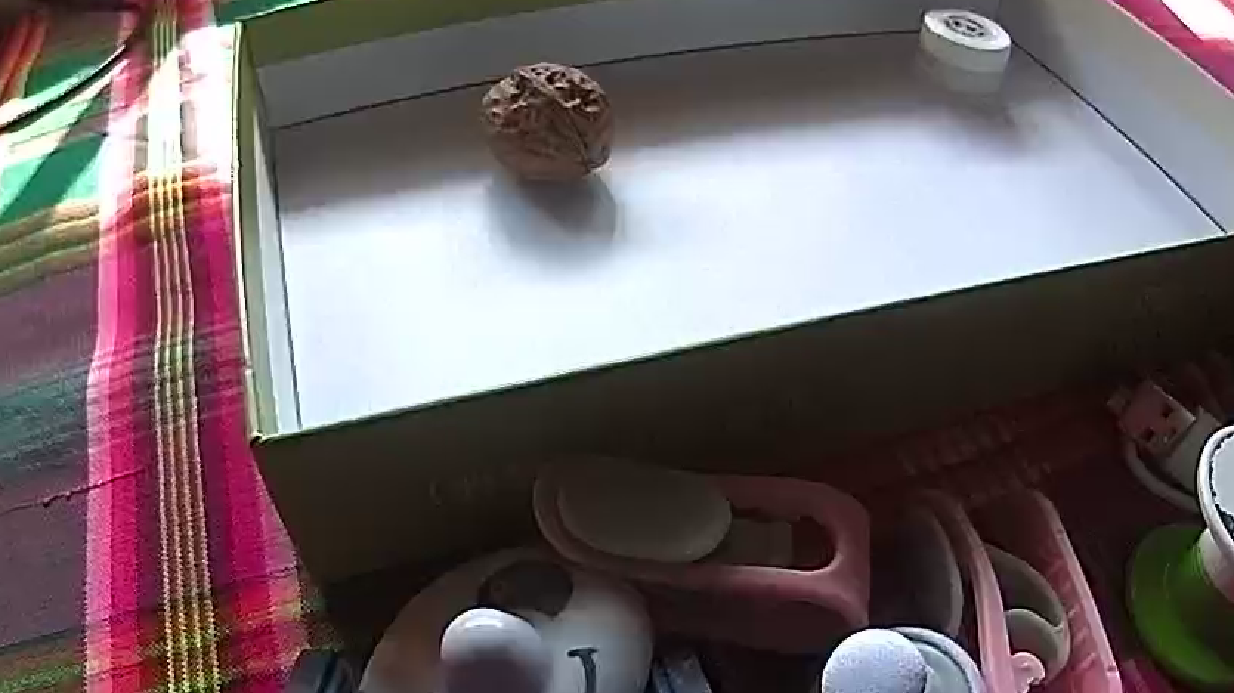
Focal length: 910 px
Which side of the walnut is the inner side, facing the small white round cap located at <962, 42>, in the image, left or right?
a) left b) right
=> b
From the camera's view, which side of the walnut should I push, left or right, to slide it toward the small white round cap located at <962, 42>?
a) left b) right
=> a
